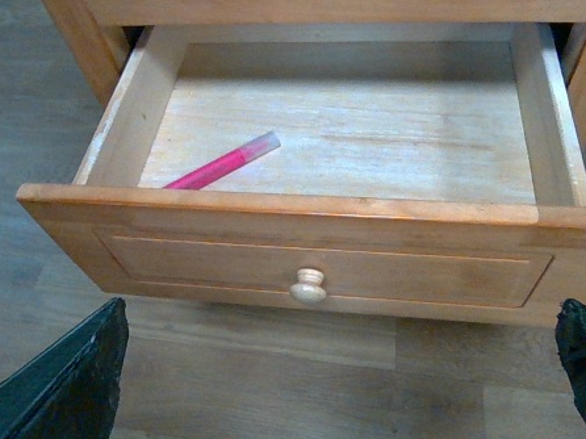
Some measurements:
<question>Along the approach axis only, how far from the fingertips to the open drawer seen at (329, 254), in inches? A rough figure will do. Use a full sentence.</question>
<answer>For the fingertips to be even with the open drawer seen at (329, 254), the arm must advance 8 inches.</answer>
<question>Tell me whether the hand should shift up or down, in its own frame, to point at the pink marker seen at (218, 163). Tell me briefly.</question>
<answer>Go down.</answer>
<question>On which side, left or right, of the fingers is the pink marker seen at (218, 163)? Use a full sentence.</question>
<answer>The pink marker seen at (218, 163) is positioned to the gripper's left.</answer>
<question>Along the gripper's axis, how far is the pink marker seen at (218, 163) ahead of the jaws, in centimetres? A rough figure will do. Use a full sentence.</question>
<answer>Along where the gripper points, the separation between its tips and the pink marker seen at (218, 163) is 32 centimetres.</answer>
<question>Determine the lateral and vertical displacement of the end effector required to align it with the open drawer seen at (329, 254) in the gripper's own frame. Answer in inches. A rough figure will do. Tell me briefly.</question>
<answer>Go 1 inch right and 5 inches down.</answer>
